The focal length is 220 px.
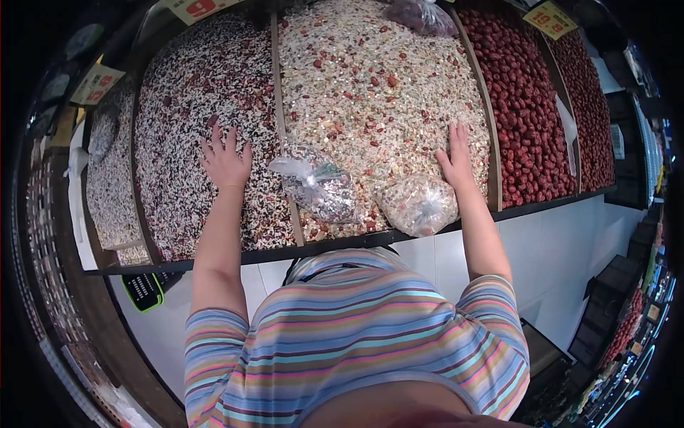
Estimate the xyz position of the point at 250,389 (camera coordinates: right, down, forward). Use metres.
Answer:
(-0.090, 0.159, 0.147)

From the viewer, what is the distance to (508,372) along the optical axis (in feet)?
0.454

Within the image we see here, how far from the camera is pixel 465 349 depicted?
178 millimetres

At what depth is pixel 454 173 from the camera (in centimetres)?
41.1

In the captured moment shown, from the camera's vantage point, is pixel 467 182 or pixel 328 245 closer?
pixel 467 182

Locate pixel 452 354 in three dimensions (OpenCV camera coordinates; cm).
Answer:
(10.8, 13.5, 17.3)

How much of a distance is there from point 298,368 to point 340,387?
0.046m

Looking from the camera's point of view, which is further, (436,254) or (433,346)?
(436,254)

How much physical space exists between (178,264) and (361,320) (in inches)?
21.27

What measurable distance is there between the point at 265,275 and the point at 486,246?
51.82 inches

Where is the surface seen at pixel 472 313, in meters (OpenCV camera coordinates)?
(0.175, 0.127, 0.246)

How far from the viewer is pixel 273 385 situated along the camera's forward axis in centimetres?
15.3

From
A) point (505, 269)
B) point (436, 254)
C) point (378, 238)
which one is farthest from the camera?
point (436, 254)

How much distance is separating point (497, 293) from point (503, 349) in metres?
0.124

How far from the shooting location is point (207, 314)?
0.722 feet

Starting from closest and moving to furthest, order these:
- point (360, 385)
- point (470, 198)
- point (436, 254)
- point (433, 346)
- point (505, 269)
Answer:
point (360, 385) → point (433, 346) → point (505, 269) → point (470, 198) → point (436, 254)

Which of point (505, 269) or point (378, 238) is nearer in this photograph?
point (505, 269)

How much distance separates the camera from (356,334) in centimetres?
20.9

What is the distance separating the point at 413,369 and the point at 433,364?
0.021 meters

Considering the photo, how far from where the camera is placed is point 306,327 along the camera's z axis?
0.216 m

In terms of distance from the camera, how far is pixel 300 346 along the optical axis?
19.4 cm

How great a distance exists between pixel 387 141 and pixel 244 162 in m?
0.300

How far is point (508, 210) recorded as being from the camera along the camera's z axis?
476 mm
